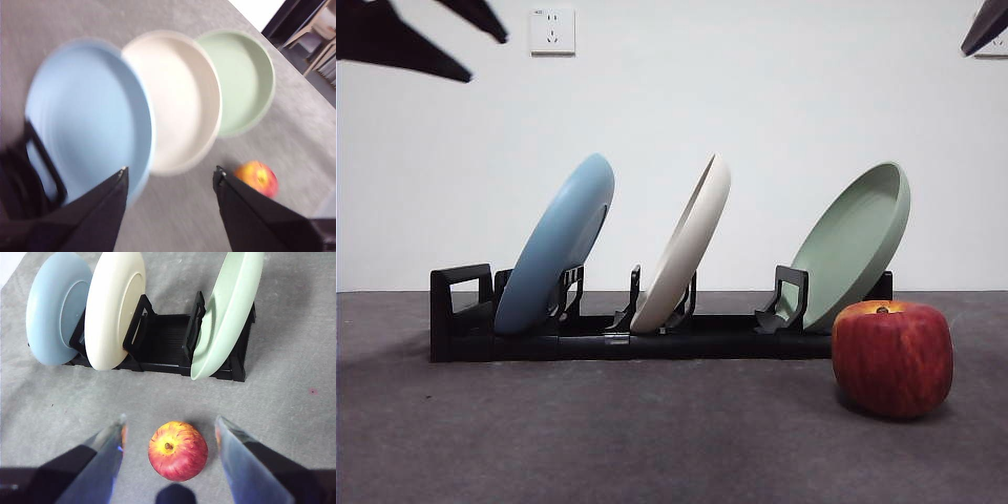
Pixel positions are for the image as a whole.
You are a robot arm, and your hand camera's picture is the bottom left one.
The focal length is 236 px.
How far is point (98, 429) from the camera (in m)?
0.41
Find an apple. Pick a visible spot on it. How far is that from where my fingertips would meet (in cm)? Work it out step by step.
Where the fingertips would meet: at (171, 422), depth ≈ 13.4 cm
Apple: at (177, 451), depth ≈ 27.4 cm
Ahead = object depth − fingertip depth = 27.4 − 13.4 = 14.0 cm
Right of the fingertips ≈ 0.7 cm
Down from the fingertips ≈ 6.0 cm
Distance = √(ahead² + right² + down²) = √(14.0² + 0.7² + 6.0²) = 15.2 cm
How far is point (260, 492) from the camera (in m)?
0.08
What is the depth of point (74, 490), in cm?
7.4
